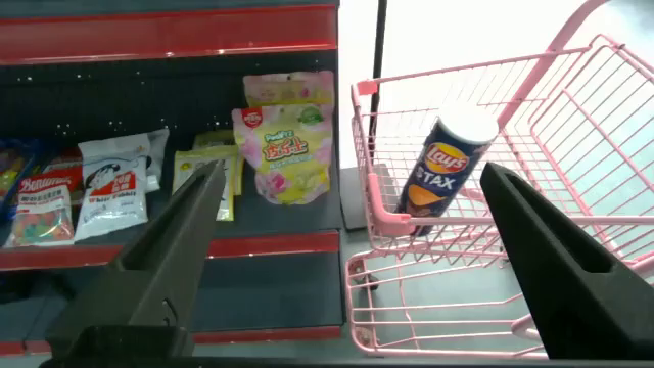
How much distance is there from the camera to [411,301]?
107.8 cm

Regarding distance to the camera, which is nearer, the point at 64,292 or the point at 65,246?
the point at 65,246

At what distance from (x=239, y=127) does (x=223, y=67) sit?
7.08 inches

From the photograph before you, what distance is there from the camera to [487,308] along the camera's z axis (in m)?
1.05

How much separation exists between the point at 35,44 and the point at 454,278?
1164mm

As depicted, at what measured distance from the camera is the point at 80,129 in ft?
2.54

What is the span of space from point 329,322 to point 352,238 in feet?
1.19

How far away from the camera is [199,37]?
32.0cm

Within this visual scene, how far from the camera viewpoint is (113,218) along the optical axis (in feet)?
2.09

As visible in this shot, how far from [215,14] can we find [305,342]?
867 millimetres

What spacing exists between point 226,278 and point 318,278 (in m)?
0.27

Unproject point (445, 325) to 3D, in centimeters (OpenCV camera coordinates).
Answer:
(36.9, 43.7, 102.6)

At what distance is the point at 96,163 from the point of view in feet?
2.27

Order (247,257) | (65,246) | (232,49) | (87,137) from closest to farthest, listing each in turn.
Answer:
(232,49), (65,246), (87,137), (247,257)

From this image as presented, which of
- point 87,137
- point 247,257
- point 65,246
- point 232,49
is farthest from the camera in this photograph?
point 247,257

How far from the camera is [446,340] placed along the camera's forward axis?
1.00 metres

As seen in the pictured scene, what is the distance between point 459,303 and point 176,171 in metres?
0.93

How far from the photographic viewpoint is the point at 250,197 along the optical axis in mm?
679

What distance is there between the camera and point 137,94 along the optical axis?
0.71 metres

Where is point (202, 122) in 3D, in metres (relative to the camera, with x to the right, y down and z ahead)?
(-0.281, -0.141, 0.774)

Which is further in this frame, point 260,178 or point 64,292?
point 64,292

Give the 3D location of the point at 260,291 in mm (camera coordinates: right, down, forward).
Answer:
(-183, 307, 947)

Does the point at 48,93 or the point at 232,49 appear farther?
the point at 48,93
